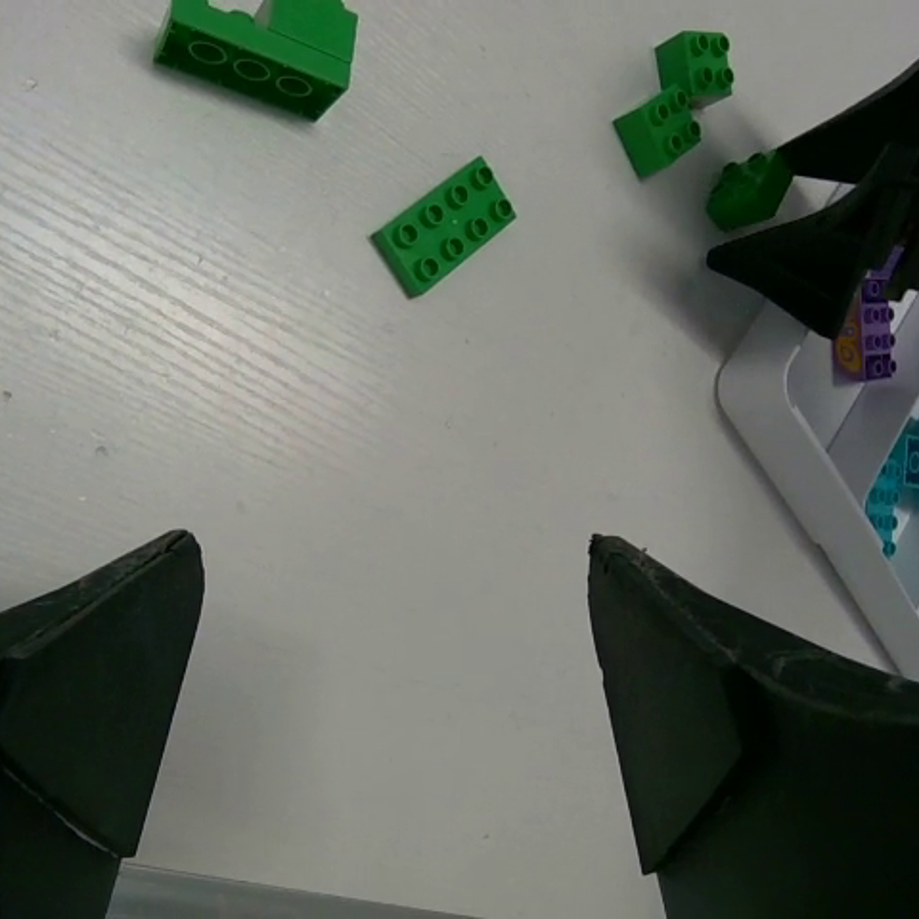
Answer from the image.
Moving left or right — which one takes the gripper toward the green lego at x=464, y=211?
right
Looking at the image, is the green brick at x=694, y=58 to the left or to the right of the gripper's fingertips?
right
To place the green brick at x=694, y=58 at the green lego at x=464, y=211, would a person move it down or up in the picture?
down
